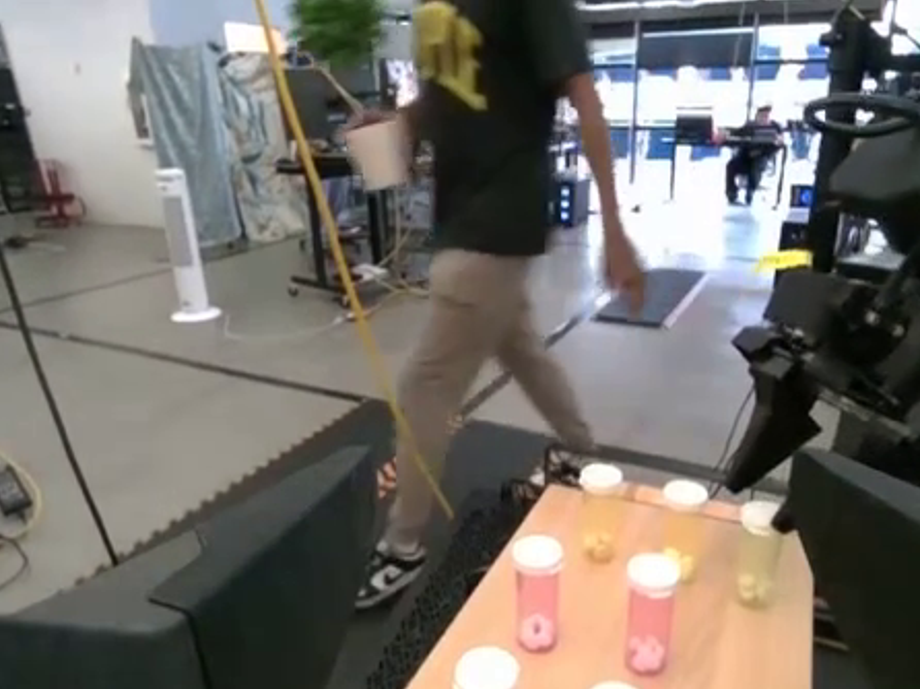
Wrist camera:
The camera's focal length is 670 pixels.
Determine the axial distance between the fingertips and the round white cap at (537, 549).
[A] 117 millimeters
[B] 204 millimeters
B
Find the gripper-frame vertical offset from the pointing axis to the round white cap at (537, 549).
[A] 156 millimeters up
[B] 156 millimeters down
B
